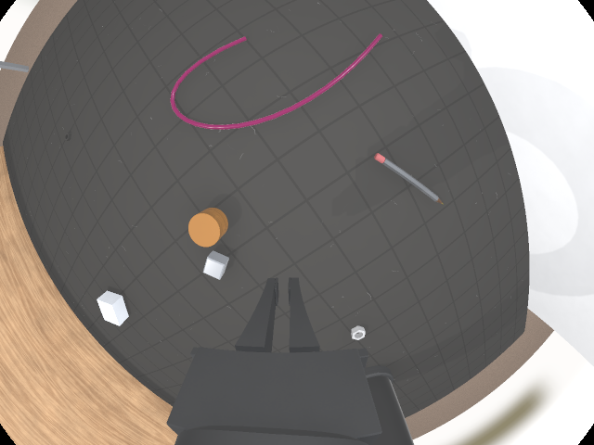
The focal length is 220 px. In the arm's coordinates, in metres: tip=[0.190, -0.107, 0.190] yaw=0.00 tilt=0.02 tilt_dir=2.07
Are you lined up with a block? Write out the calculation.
Block: pixel (215, 264)
Spot straight below the gripper: (287, 245)
Error right in the picture ≈ -0.083 m
Error up in the picture ≈ -0.015 m
Picture right, in the arm's axes = (cos(yaw), sin(yaw)) = (cos(0.00), sin(0.00)) = (1.000, 0.000)
Picture up, in the arm's axes = (-sin(yaw), cos(yaw)) = (0.000, 1.000)
Move = error right × picture right + error up × picture up = -0.083 × (1.000, 0.000) + (-0.015) × (0.000, 1.000) = (-0.083, -0.015) m
New position = tip + move = (0.190, -0.107) + (-0.083, -0.015) = (0.107, -0.122) m
Distance to move = √((-0.083)² + (-0.015)²) = 0.084 m
Lined up (within 0.02 m)? 0.084 ≥ 0.02, so no
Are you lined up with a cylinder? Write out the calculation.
Cylinder: pixel (208, 226)
Spot straight below the gripper: (287, 245)
Error right in the picture ≈ -0.082 m
Error up in the picture ≈ 0.034 m
Picture right, in the arm's axes = (cos(yaw), sin(yaw)) = (cos(0.00), sin(0.00)) = (1.000, 0.000)
Picture up, in the arm's axes = (-sin(yaw), cos(yaw)) = (0.000, 1.000)
Move = error right × picture right + error up × picture up = -0.082 × (1.000, 0.000) + 0.034 × (0.000, 1.000) = (-0.082, 0.034) m
New position = tip + move = (0.190, -0.107) + (-0.082, 0.034) = (0.108, -0.073) m
Distance to move = √((-0.082)² + 0.034²) = 0.089 m
Lined up (within 0.02 m)? 0.089 ≥ 0.02, so no
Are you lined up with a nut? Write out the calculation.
Nut: pixel (359, 334)
Spot straight below the gripper: (287, 245)
Error right in the picture ≈ 0.104 m
Error up in the picture ≈ -0.148 m
Picture right, in the arm's axes = (cos(yaw), sin(yaw)) = (cos(0.00), sin(0.00)) = (1.000, 0.000)
Picture up, in the arm's axes = (-sin(yaw), cos(yaw)) = (0.000, 1.000)
Move = error right × picture right + error up × picture up = 0.104 × (1.000, 0.000) + (-0.148) × (0.000, 1.000) = (0.104, -0.148) m
New position = tip + move = (0.190, -0.107) + (0.104, -0.148) = (0.294, -0.255) m
Distance to move = √(0.104² + (-0.148)²) = 0.181 m
Lined up (within 0.02 m)? 0.181 ≥ 0.02, so no
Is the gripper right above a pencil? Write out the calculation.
Pencil: pixel (406, 177)
Spot straight below the gripper: (287, 245)
Error right in the picture ≈ 0.141 m
Error up in the picture ≈ 0.082 m
Picture right, in the arm's axes = (cos(yaw), sin(yaw)) = (cos(0.00), sin(0.00)) = (1.000, 0.000)
Picture up, in the arm's axes = (-sin(yaw), cos(yaw)) = (0.000, 1.000)
Move = error right × picture right + error up × picture up = 0.141 × (1.000, 0.000) + 0.082 × (0.000, 1.000) = (0.141, 0.082) m
New position = tip + move = (0.190, -0.107) + (0.141, 0.082) = (0.331, -0.025) m
Distance to move = √(0.141² + 0.082²) = 0.163 m
Lined up (within 0.02 m)? 0.163 ≥ 0.02, so no
